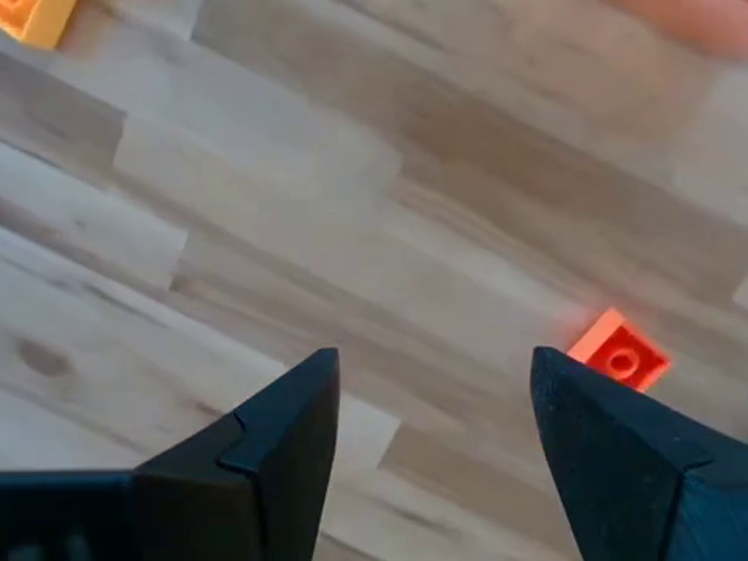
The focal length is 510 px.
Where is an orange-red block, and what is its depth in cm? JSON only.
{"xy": [617, 349], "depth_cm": 23.1}
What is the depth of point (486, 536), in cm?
28.4
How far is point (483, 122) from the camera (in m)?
0.235
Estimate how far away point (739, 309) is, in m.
0.241
